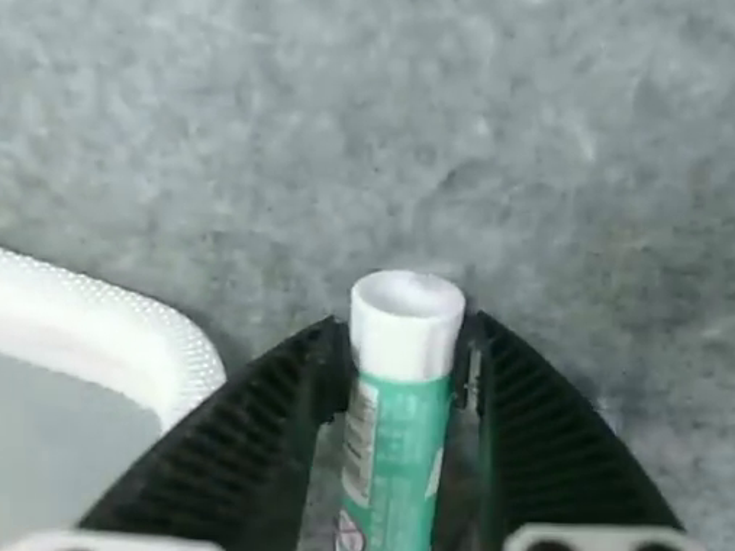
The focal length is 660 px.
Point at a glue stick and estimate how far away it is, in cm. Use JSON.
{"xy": [408, 315], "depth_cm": 11.0}
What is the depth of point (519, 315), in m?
0.121
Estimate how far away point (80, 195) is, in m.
0.116
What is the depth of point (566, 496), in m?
0.086
